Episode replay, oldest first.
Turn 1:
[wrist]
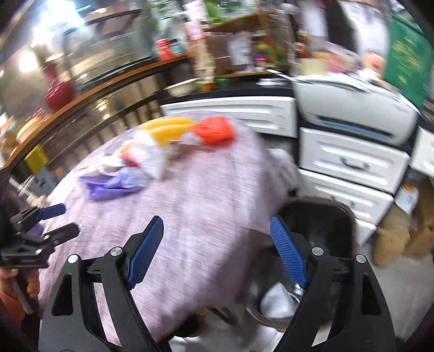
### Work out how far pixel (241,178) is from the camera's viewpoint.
roughly 227 mm

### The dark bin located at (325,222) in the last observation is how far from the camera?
roughly 357 mm

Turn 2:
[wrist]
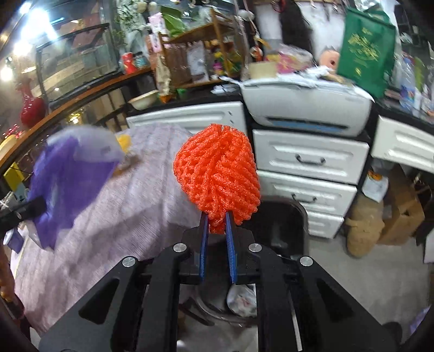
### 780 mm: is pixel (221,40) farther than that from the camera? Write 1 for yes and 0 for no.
0

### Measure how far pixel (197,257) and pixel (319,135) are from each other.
roughly 541 mm

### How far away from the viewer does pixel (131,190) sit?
roughly 261 mm

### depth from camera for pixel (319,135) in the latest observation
roughly 459 mm

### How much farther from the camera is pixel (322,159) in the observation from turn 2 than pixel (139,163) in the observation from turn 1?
233 mm

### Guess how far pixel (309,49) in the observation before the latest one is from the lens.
roughly 520 mm

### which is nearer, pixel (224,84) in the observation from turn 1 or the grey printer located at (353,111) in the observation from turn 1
the grey printer located at (353,111) in the observation from turn 1

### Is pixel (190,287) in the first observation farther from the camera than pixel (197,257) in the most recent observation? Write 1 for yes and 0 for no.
1

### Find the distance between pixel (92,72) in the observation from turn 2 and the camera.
roughly 809 mm

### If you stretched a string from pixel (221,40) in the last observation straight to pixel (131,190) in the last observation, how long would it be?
roughly 659 mm

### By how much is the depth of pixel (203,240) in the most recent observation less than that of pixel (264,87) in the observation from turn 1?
445 mm

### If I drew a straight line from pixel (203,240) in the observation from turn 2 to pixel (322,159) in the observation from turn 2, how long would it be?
roughly 563 mm

